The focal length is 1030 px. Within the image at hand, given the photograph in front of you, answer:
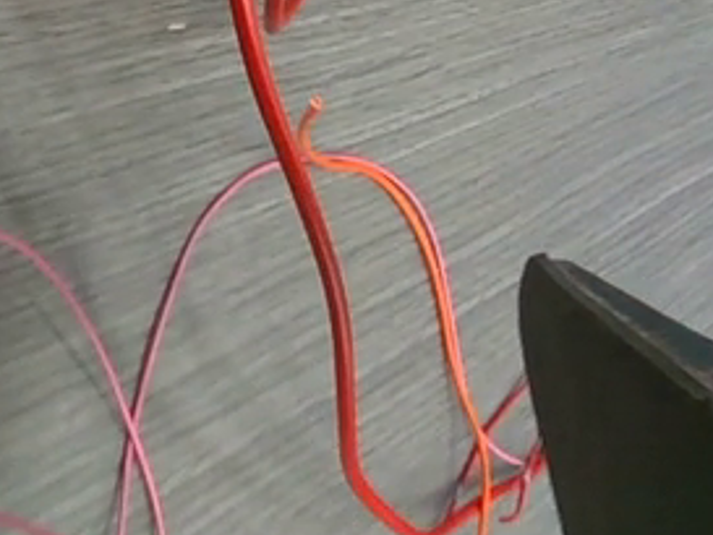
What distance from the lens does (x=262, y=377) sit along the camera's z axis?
0.221 meters

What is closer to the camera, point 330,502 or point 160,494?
point 160,494

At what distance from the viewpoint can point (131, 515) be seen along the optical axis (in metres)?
0.197

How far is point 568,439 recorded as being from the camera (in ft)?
0.435

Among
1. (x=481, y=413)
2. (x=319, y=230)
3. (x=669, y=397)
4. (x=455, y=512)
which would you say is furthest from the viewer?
(x=481, y=413)

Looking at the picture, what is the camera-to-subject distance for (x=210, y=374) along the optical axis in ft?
0.689

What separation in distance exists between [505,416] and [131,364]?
0.123m

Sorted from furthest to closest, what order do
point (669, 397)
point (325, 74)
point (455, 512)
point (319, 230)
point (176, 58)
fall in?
point (455, 512)
point (325, 74)
point (176, 58)
point (319, 230)
point (669, 397)

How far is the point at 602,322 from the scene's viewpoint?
120mm

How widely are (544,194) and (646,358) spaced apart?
7.63 inches

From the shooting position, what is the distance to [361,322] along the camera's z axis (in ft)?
0.795

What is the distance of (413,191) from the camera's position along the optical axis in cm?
25.4

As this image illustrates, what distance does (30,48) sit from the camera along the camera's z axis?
177 mm

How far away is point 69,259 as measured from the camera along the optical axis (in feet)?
0.607

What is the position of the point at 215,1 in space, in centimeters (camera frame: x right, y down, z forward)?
(-2.9, -5.5, 20.7)

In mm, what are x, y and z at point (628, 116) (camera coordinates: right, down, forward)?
(86, -48, 330)

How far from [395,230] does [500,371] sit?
0.057 meters

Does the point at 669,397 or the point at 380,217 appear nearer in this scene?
the point at 669,397

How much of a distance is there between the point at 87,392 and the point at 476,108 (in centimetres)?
13.3

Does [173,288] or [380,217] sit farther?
[380,217]

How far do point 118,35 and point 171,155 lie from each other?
0.085 feet

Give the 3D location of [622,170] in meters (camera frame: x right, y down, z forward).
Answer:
(0.083, -0.031, 0.328)

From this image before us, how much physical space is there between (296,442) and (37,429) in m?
0.064
